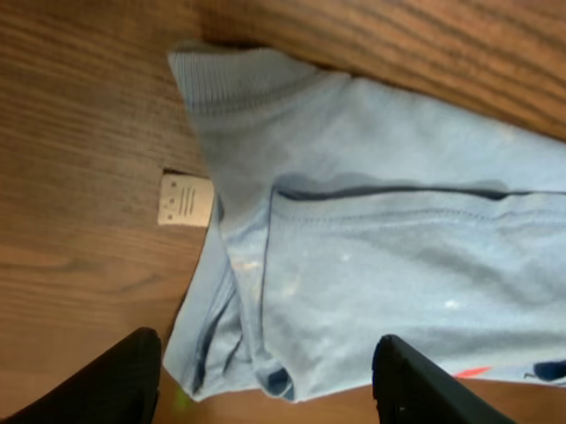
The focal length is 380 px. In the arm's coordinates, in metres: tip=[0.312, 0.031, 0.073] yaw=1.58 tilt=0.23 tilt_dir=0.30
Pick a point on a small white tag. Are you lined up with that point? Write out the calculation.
Small white tag: pixel (186, 194)
Where the gripper would land: (255, 169)
Gap right in the picture ≈ -0.030 m
Gap up in the picture ≈ -0.012 m
Picture right, in the arm's axes = (cos(yaw), sin(yaw)) = (cos(1.58), sin(1.58)) = (-0.009, 1.000)
Picture up, in the arm's axes = (-sin(yaw), cos(yaw)) = (-1.000, -0.009)
Move = gap right × picture right + gap up × picture up = -0.030 × (-0.009, 1.000) + (-0.012) × (-1.000, -0.009) = (0.012, -0.030) m
Goal = tip + move = (0.312, 0.031) + (0.012, -0.030) = (0.324, 0.001) m
Distance to move = √(0.012² + (-0.030)²) = 0.032 m
Lined up (within 0.02 m)? 0.032 ≥ 0.02, so no
